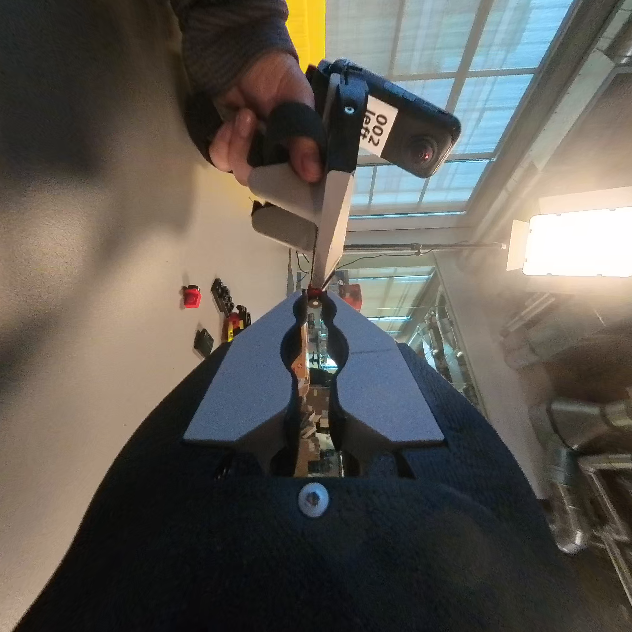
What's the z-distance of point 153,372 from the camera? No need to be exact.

Around 0.14 m.

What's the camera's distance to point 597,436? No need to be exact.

It's about 2.07 m away.

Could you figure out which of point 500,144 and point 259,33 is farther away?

That's point 500,144.

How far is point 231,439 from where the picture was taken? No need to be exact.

Somewhere near 0.06 m.

